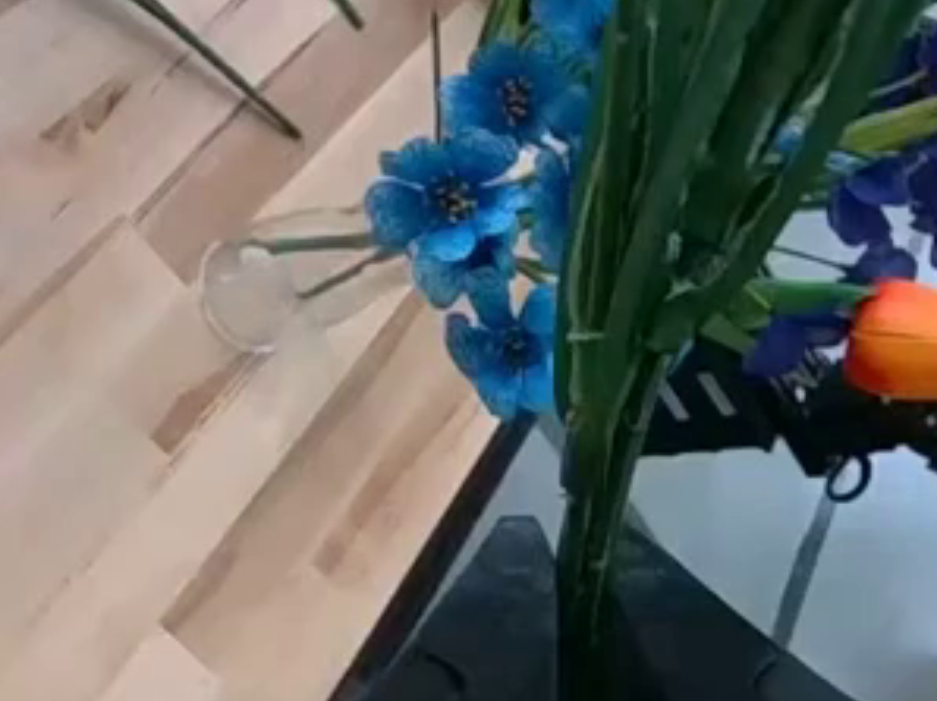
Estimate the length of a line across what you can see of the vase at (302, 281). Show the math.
Physical size ≈ 6.0 cm
Edge pixels: (270, 217), (325, 327)
Apparent size = √((325 - 270)² + (327 - 217)²) = 123 px
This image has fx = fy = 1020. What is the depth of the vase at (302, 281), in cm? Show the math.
Depth = focal length · physical size / apparent size = 1020 · 6.0 / 123 = 49.8 cm
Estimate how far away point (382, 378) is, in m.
0.532
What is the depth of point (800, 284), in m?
0.309
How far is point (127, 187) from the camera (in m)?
0.444
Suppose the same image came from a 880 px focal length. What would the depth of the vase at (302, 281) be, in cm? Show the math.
Depth = focal length · physical size / apparent size = 880 · 6.0 / 123 = 42.9 cm
